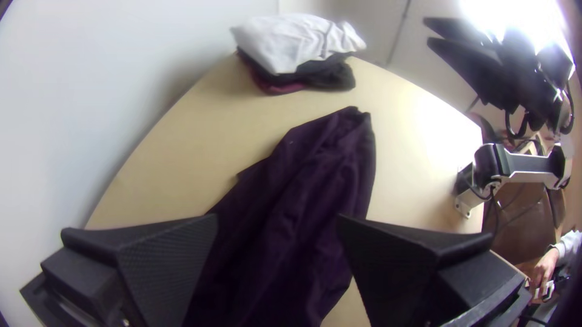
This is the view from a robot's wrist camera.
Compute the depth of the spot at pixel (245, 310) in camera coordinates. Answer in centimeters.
22.2 cm
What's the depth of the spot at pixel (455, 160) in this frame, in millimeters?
344 mm
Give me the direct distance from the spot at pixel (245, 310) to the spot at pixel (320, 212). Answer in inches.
6.6 in
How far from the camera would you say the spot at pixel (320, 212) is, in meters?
0.280 m
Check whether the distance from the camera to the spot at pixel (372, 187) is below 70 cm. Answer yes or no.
yes
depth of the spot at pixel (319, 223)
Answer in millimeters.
268 mm
